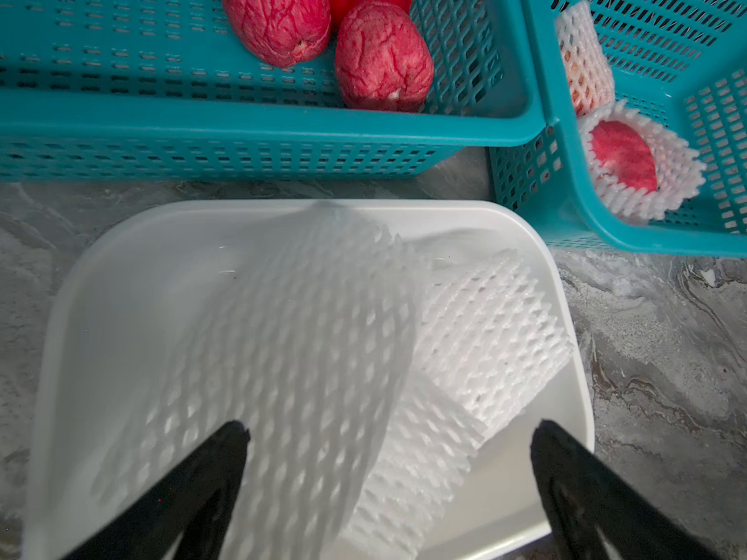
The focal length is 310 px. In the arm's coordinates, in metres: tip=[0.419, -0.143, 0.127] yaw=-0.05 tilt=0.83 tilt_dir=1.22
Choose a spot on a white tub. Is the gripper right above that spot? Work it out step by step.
White tub: pixel (577, 387)
Going straight down, the gripper lands at: (339, 406)
Offset right in the image: about 0.123 m
Offset up in the image: about 0.011 m
Image right, in the arm's axes = (cos(yaw), sin(yaw)) = (cos(-0.05), sin(-0.05)) = (0.999, -0.050)
Image up, in the arm's axes = (-sin(yaw), cos(yaw)) = (0.050, 0.999)
Move = offset right * image right + offset up * image up = 0.123 * (0.999, -0.050) + 0.011 * (0.050, 0.999) = (0.123, 0.005) m
New position = tip + move = (0.419, -0.143) + (0.123, 0.005) = (0.542, -0.138) m
Length of the move = sqrt(0.123^2 + 0.005^2) = 0.123 m
Lined up (within 0.02 m)? 0.123 >= 0.02, so no
